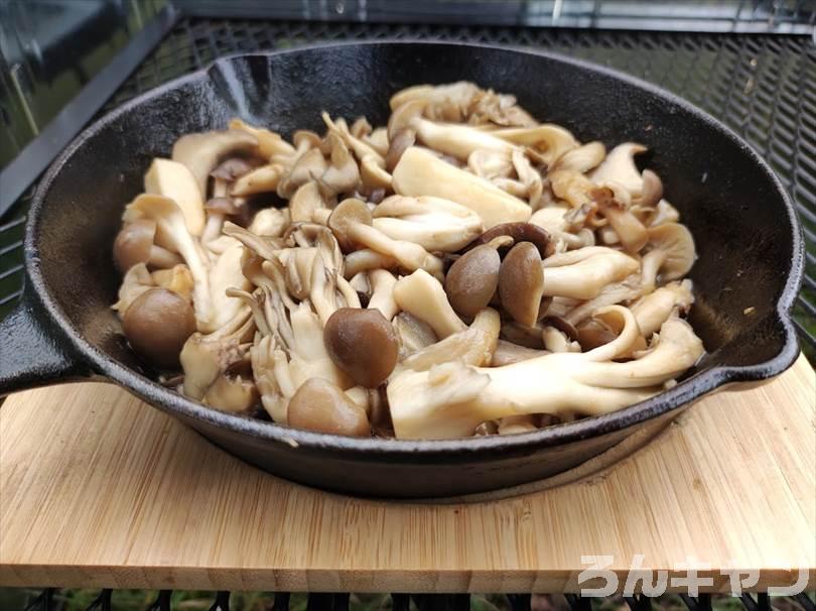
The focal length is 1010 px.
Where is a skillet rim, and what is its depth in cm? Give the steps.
Location: (453, 445)
Opposite edges: (30, 287), (792, 324)
Apparent size = sqrt((792 - 30)^2 + (324 - 287)^2) = 763 px
Physical size ≈ 16.6 cm
Depth = focal length * physical size / apparent size = 1010 * 16.6 / 763 = 22.0 cm
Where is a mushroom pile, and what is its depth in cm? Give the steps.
Location: (408, 271)
Opposite edges: (118, 267), (690, 283)
Apparent size = sqrt((690 - 118)^2 + (283 - 267)^2) = 572 px
Physical size ≈ 15.4 cm
Depth = focal length * physical size / apparent size = 1010 * 15.4 / 572 = 27.2 cm
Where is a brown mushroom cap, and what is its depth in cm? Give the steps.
Location: (518, 237)
Opposite edges: (465, 246), (554, 242)
Apparent size = sqrt((554 - 465)^2 + (246 - 242)^2) = 89 px
Physical size ≈ 2.3 cm
Depth = focal length * physical size / apparent size = 1010 * 2.3 / 89 = 26.1 cm
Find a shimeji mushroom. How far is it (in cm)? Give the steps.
Location: (539, 384)
Opposite edges: (391, 411), (702, 351)
Apparent size = sqrt((702 - 391)^2 + (411 - 351)^2) = 317 px
Physical size ≈ 7.5 cm
Depth = focal length * physical size / apparent size = 1010 * 7.5 / 317 = 23.9 cm
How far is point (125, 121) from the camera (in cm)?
31.1
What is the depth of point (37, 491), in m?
0.252
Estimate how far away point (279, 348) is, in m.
0.250
